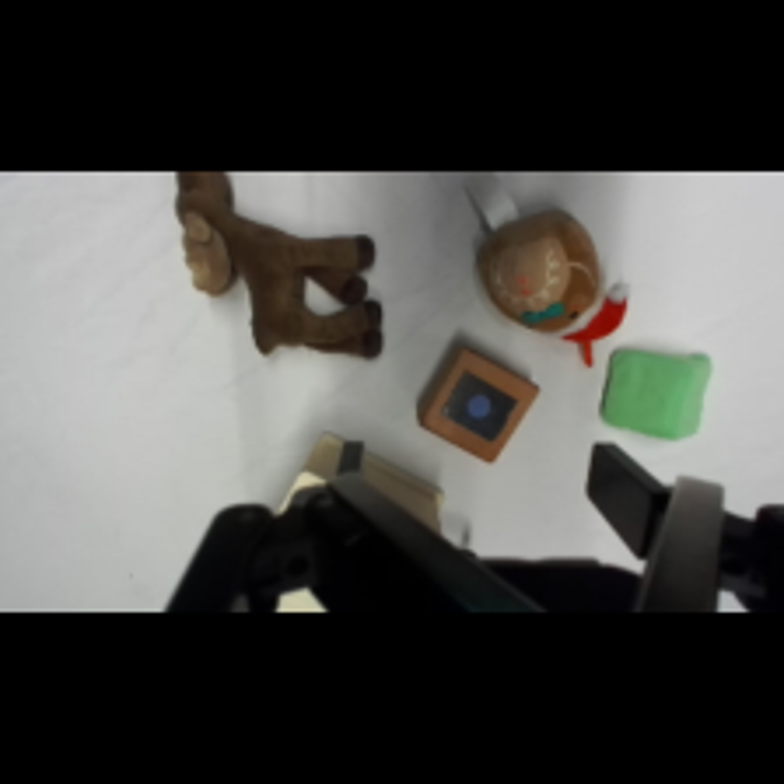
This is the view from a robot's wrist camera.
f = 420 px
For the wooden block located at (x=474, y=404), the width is nine centimetres.
